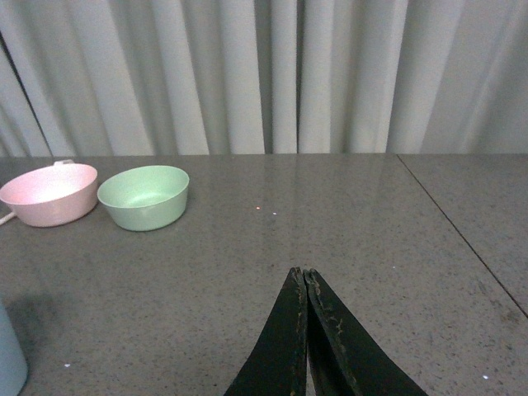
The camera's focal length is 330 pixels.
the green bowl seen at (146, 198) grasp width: 4.4 inches
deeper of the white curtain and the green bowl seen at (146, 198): the white curtain
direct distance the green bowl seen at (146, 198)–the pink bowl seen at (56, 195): 5.4 inches
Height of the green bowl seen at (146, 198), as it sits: 1.9 inches
